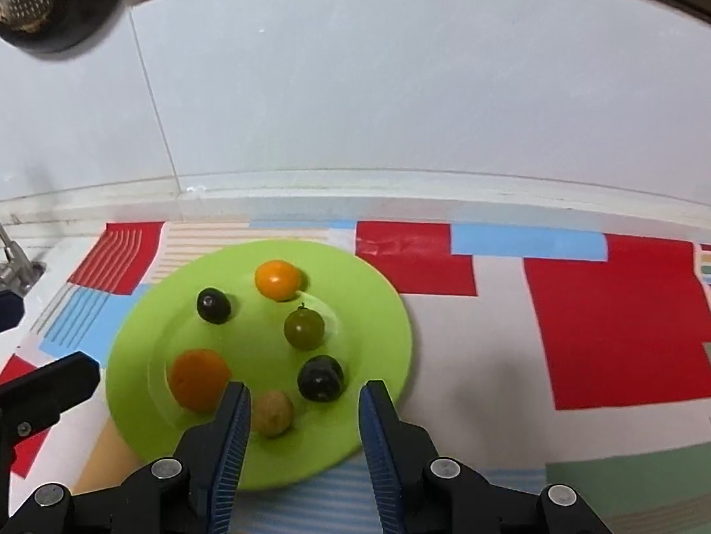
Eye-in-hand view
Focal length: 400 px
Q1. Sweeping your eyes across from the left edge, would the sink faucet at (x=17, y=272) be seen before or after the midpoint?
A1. Before

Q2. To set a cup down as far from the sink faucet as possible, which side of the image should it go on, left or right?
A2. Right

